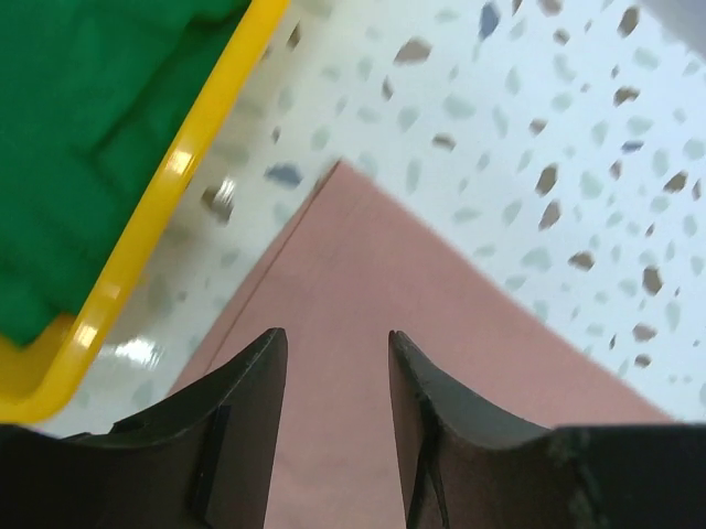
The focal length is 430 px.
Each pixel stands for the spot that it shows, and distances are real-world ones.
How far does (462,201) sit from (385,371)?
11.4 centimetres

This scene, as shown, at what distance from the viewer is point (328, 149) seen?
24.1 centimetres

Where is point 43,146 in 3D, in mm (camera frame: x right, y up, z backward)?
(-121, 47, -163)

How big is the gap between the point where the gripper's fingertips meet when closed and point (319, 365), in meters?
0.11

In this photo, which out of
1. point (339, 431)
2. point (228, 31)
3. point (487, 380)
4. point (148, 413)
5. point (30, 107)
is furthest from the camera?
point (487, 380)

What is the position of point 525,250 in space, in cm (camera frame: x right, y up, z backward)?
(10.6, 1.1, -27.6)

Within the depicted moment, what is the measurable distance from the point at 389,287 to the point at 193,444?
20.0cm

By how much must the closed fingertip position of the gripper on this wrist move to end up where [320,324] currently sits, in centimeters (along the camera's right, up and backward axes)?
(-1.5, -0.8, -10.0)

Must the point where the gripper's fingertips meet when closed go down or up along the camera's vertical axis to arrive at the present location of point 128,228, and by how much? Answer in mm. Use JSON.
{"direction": "up", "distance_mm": 39}

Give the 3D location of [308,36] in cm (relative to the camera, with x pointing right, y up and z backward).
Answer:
(-2.8, 12.6, -23.2)

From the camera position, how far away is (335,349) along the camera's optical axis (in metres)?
0.25

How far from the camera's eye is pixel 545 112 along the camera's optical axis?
0.27 metres

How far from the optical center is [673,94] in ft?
0.96

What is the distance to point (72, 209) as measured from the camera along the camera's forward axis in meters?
0.17

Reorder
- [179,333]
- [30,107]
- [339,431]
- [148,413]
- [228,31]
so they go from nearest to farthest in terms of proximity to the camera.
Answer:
[148,413] → [30,107] → [228,31] → [179,333] → [339,431]

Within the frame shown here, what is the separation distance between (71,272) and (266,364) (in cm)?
12.2

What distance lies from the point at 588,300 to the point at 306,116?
22.0 centimetres

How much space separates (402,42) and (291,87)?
2.75 inches

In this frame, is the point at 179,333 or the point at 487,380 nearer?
the point at 179,333

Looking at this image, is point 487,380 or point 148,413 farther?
point 487,380

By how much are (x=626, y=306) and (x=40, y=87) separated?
0.35 m

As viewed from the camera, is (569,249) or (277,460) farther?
(569,249)

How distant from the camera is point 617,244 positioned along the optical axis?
0.29 meters

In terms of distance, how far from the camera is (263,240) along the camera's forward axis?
237mm

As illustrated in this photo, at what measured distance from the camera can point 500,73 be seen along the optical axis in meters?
0.26

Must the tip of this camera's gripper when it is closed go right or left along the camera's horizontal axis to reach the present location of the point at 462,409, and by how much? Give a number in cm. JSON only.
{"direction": "right", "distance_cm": 2.8}

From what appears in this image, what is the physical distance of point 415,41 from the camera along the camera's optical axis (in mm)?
247
